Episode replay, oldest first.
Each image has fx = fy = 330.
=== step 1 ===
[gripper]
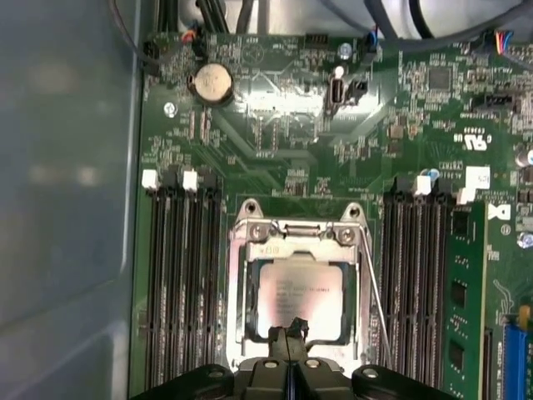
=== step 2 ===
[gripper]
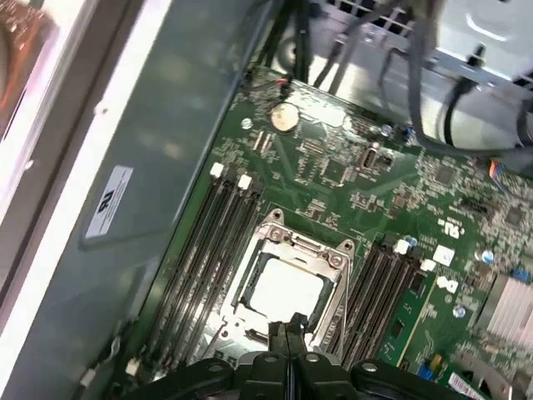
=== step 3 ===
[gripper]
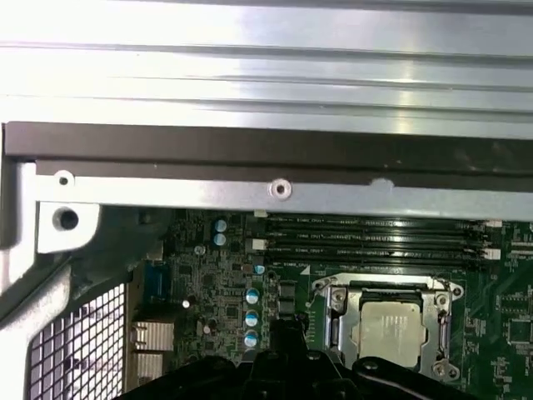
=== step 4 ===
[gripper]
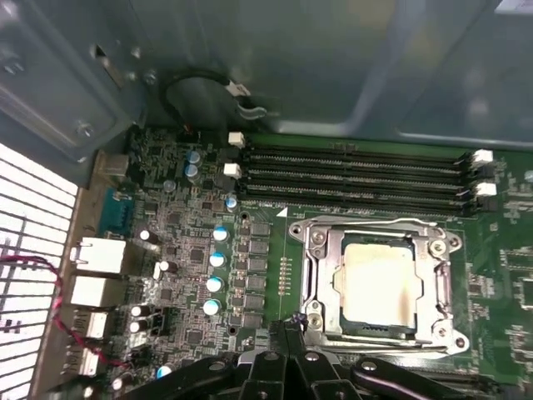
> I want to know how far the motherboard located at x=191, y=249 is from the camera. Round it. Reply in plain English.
The motherboard located at x=191, y=249 has a depth from the camera of 0.20 m.
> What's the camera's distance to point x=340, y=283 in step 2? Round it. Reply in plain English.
Point x=340, y=283 in step 2 has a depth from the camera of 0.24 m.
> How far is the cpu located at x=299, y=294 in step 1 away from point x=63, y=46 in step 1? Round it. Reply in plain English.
The estimated distance from point x=63, y=46 in step 1 to the cpu located at x=299, y=294 in step 1 is 0.15 m.
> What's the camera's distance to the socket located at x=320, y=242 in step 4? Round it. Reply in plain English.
The camera sees the socket located at x=320, y=242 in step 4 at a depth of 0.19 m.
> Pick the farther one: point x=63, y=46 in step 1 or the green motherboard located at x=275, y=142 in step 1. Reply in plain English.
Comparing the green motherboard located at x=275, y=142 in step 1 and point x=63, y=46 in step 1, the more distant object is the green motherboard located at x=275, y=142 in step 1.
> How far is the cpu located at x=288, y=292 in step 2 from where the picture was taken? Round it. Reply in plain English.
Relative to the camera, the cpu located at x=288, y=292 in step 2 sits at a depth of 0.23 m.
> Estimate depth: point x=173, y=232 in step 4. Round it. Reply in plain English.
The depth at point x=173, y=232 in step 4 is 0.20 m.
